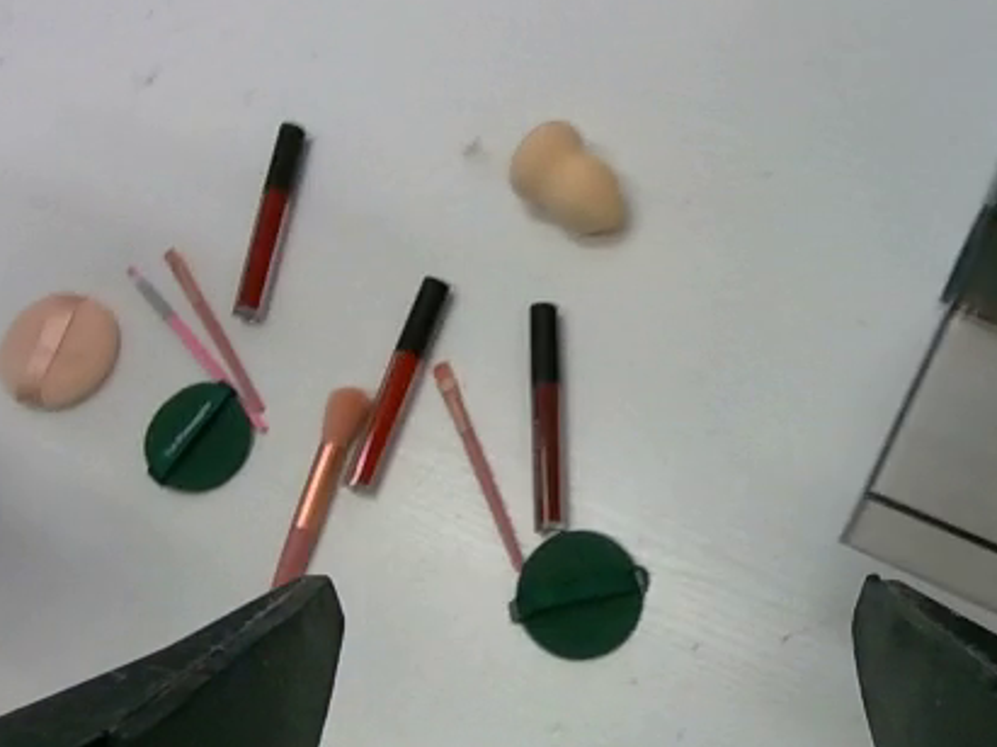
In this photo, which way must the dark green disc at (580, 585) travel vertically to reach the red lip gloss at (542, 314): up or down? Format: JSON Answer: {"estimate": "up"}
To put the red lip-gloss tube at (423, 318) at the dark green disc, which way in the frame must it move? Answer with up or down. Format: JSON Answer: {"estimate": "down"}
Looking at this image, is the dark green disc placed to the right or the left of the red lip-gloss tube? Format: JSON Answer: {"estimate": "right"}
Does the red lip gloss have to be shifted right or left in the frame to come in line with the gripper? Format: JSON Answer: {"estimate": "right"}
